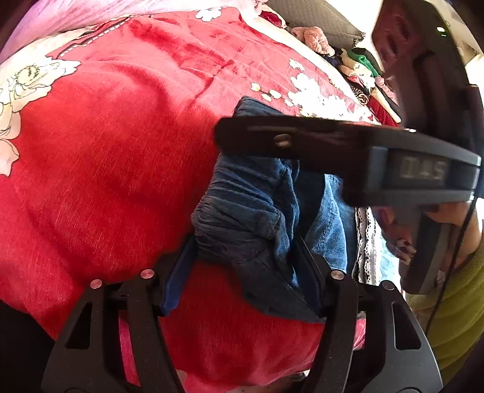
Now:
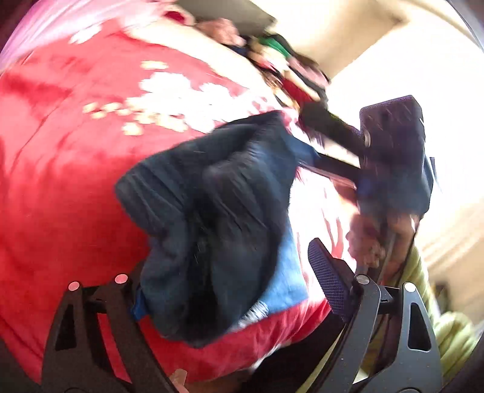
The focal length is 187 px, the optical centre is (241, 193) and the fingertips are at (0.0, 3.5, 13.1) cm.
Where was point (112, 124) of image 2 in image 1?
[282, 110]
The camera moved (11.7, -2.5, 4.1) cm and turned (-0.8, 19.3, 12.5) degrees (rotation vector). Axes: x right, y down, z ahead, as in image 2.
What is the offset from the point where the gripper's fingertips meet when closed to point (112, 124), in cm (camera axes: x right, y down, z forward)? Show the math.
Match in image 1: (282, 110)
Lens distortion: too large to triangulate
Depth by eye ≈ 18.3 cm
Right of the camera ≈ -16.4 cm
Down from the camera ≈ -8.8 cm
Offset = (right, down, depth) - fingertips = (-16.4, -8.8, 18.3) - (0.0, 3.5, 13.1) = (-16.4, -12.3, 5.2) cm
Would the fingertips close on that exact spot? no
